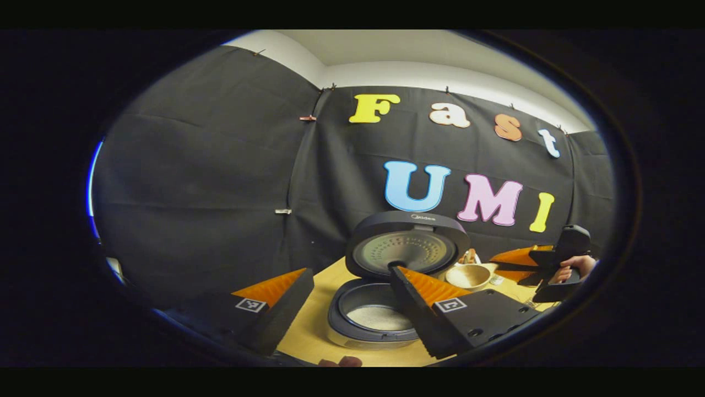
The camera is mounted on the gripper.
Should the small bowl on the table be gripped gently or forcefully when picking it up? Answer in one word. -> Gently
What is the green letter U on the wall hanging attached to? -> The letter U is blue, not green, and it is on a black cloth backdrop.
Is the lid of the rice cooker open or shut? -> Open
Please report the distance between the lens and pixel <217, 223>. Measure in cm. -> 69.7 cm
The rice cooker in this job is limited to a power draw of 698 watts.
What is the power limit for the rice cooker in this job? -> The rice cooker's power limit is 698 watts.
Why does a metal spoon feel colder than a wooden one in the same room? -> Metal conducts heat away from your hand faster than wood does.
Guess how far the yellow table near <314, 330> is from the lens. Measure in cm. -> 31.5 cm
